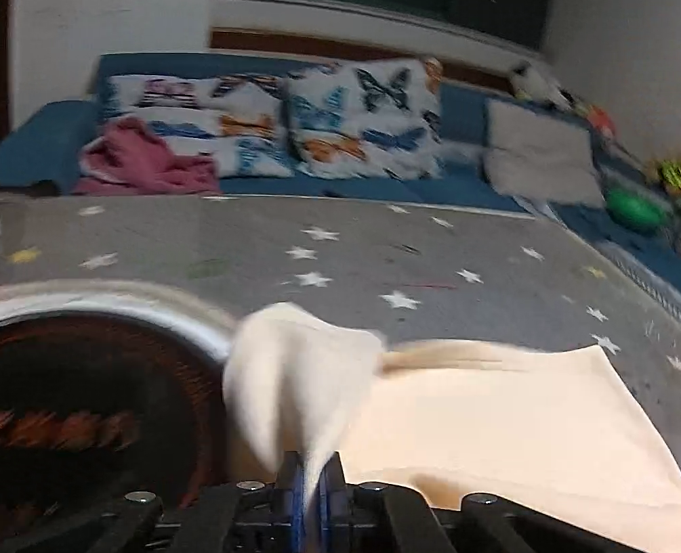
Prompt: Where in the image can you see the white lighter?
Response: No white lighter in view, so I can't say.

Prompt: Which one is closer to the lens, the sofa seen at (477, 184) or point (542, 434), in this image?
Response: Point (542, 434).

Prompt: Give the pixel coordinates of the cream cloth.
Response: (511, 428)

